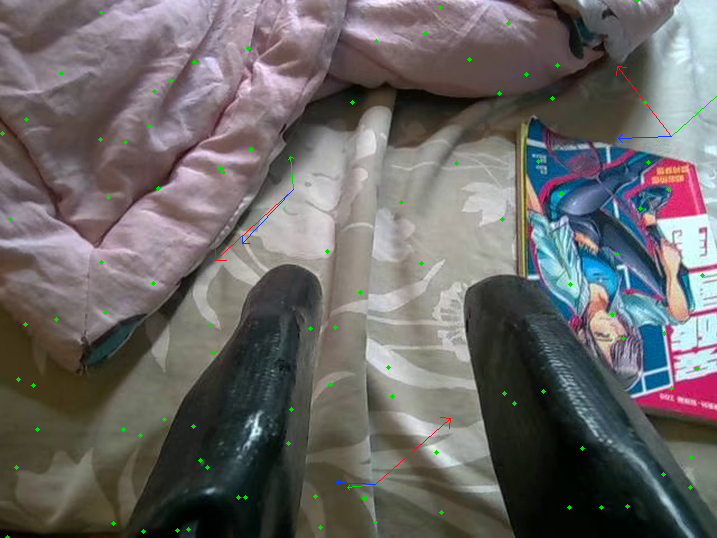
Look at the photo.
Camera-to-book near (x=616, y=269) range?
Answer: 0.303 m
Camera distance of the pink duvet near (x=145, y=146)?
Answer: 0.250 m
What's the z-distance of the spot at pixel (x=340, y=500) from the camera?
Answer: 0.242 m
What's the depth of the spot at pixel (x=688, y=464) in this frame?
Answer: 0.262 m
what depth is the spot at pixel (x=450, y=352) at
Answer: 0.272 m
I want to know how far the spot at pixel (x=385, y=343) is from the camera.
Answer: 0.270 m
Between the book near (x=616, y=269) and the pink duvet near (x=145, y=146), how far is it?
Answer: 0.307 m
